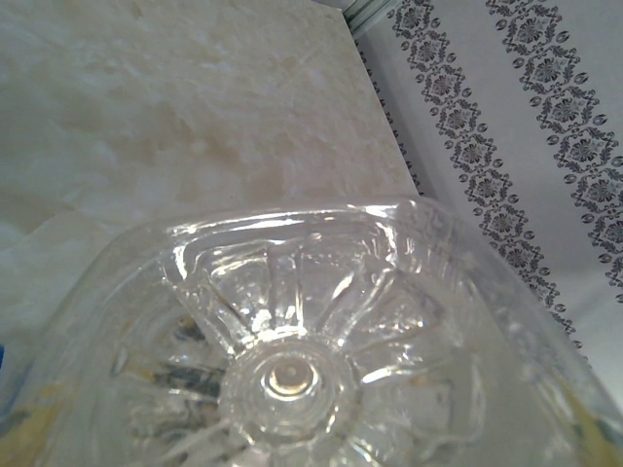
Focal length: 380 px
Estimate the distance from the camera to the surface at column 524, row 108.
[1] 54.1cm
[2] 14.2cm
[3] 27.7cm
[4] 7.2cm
[1]
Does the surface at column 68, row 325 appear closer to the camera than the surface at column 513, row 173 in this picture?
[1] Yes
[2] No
[1]
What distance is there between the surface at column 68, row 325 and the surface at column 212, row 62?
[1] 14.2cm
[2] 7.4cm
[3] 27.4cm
[3]
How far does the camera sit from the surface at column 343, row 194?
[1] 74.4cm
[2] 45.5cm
[2]
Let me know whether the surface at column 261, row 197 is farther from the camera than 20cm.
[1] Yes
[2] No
[1]
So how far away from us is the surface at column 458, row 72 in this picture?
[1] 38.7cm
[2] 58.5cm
[2]
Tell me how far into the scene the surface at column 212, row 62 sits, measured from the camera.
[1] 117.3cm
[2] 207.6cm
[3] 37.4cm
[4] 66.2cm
[3]
